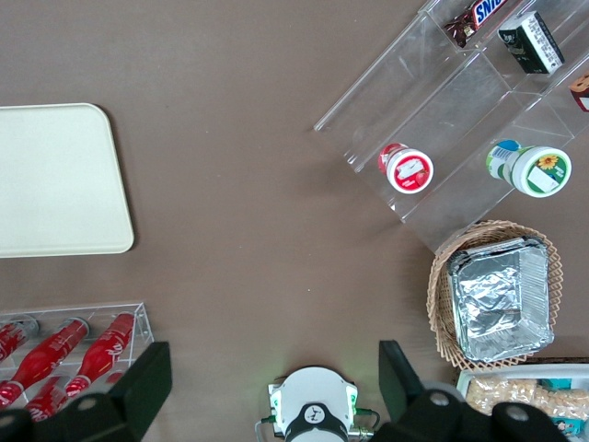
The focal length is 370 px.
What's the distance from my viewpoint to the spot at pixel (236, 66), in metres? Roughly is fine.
0.56
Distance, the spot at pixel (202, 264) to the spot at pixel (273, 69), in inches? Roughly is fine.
14
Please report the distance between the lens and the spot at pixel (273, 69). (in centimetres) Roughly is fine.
56
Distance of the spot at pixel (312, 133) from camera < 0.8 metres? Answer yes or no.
yes
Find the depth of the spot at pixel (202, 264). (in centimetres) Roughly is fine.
67
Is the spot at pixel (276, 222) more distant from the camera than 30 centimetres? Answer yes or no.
yes
